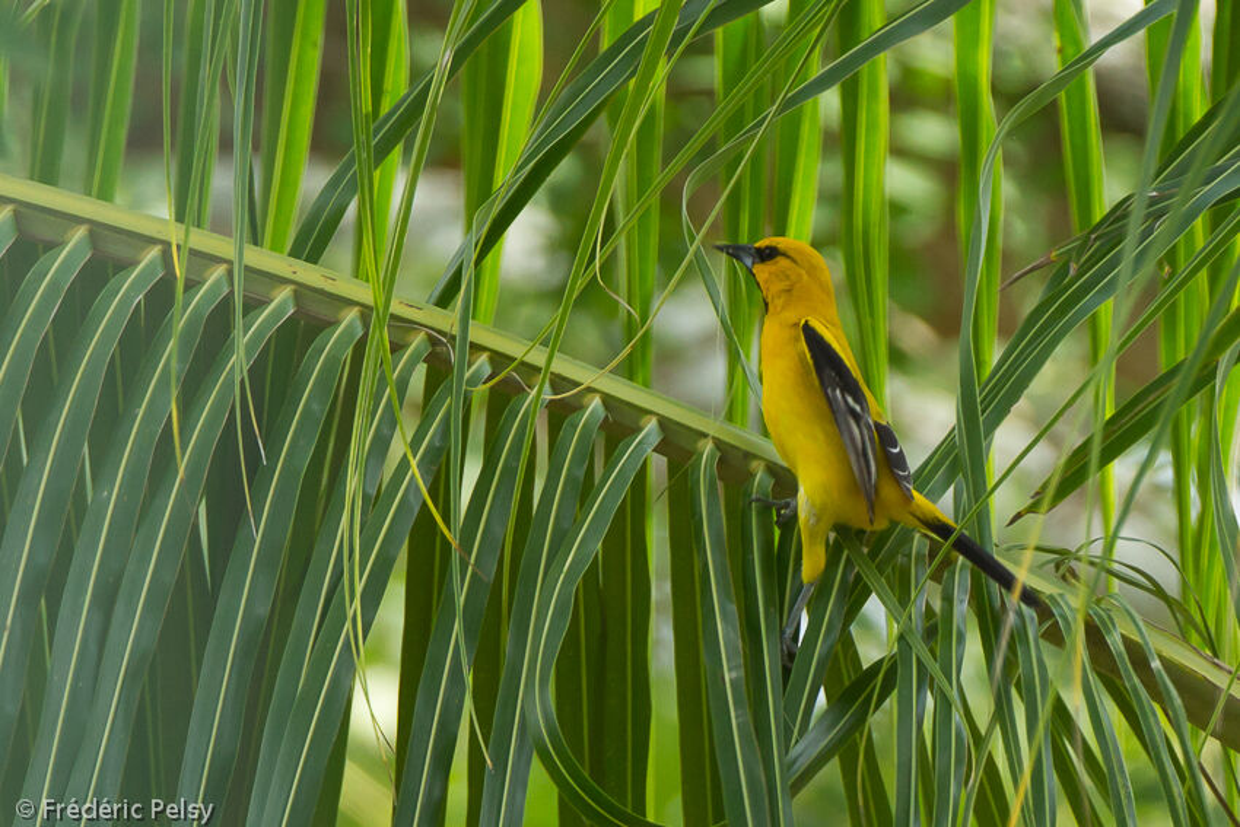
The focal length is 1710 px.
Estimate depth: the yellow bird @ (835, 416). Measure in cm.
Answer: Around 71.0 cm.
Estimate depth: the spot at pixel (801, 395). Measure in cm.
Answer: Around 73.5 cm.
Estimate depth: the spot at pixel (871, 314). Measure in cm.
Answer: Around 67.4 cm.
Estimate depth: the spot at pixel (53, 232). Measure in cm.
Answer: Around 57.8 cm.
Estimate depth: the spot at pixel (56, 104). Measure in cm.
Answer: Around 62.9 cm.
